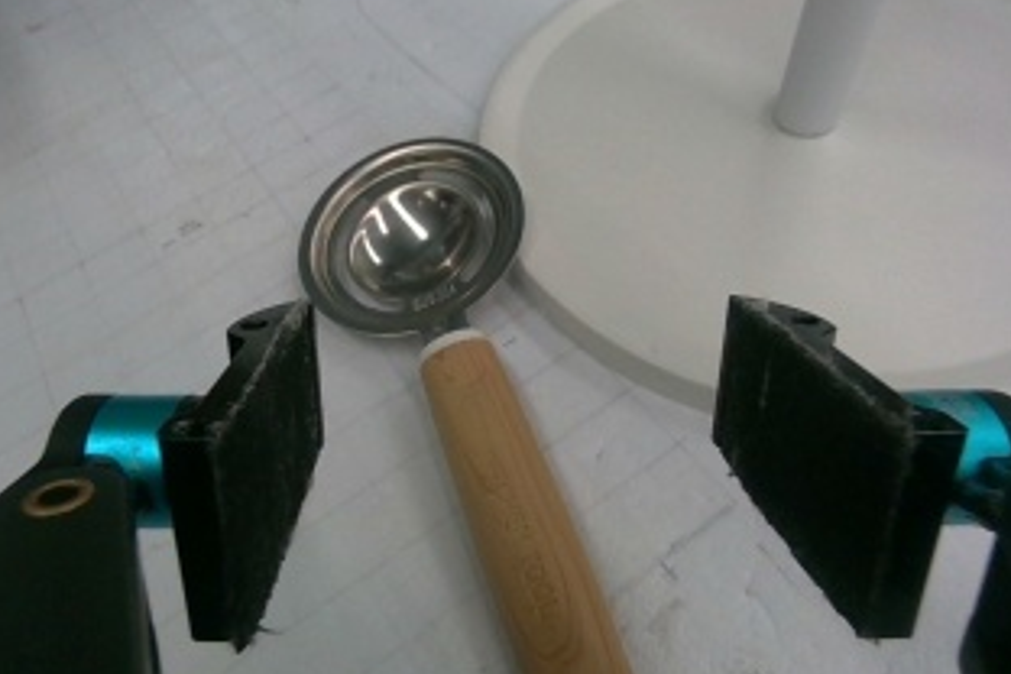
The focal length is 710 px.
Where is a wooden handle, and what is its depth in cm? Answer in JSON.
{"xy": [549, 601], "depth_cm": 15.0}
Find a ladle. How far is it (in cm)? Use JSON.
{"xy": [416, 221], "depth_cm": 22.4}
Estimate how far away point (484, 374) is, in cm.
17.8
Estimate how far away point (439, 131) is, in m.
0.261
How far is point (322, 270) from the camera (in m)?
0.221
